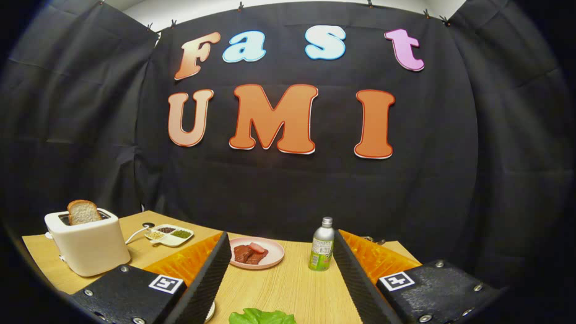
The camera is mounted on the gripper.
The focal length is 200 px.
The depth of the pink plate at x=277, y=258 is 545 mm.
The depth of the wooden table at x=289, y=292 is 388 mm.
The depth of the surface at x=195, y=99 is 911 mm.
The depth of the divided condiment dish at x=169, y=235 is 590 mm.
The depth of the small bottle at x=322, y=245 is 467 mm.
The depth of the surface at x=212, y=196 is 906 mm.
